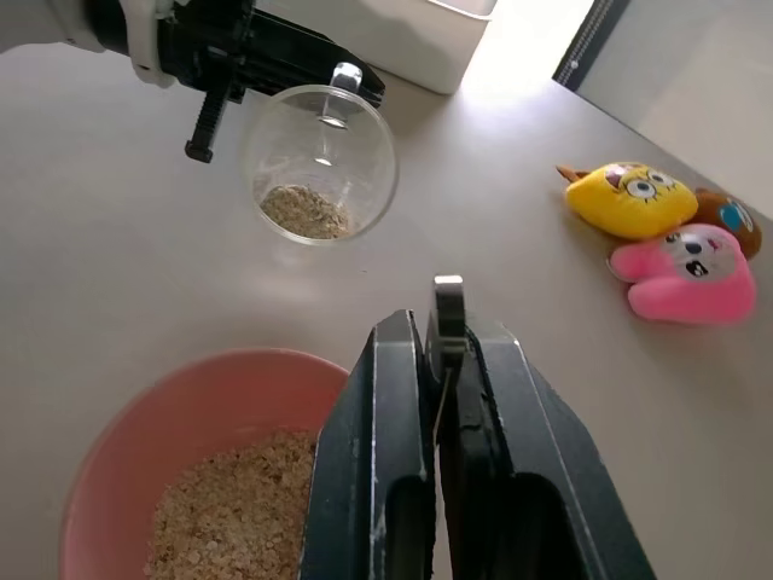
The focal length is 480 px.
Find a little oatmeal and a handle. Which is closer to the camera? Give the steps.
Little oatmeal: at (303, 212), depth ≈ 32.5 cm
Handle: at (447, 294), depth ≈ 7.5 cm
Comparison: 7.5 < 32.5
Closer: handle
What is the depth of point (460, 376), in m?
0.07
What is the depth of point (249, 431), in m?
0.23
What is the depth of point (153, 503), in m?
0.20
